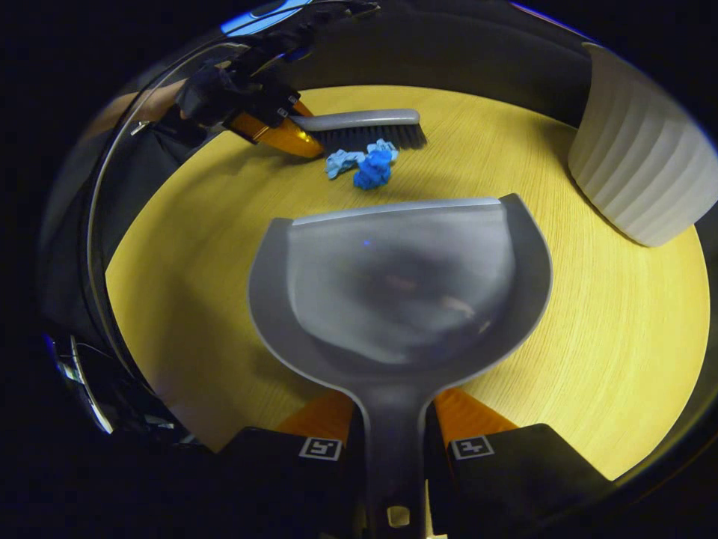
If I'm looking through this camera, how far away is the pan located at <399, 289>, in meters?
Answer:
Roughly 0.17 m.
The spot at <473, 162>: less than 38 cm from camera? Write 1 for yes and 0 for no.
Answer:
1
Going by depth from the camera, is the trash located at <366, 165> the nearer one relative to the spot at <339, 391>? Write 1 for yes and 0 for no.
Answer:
0
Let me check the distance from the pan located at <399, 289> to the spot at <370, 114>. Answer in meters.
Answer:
Roughly 0.22 m.
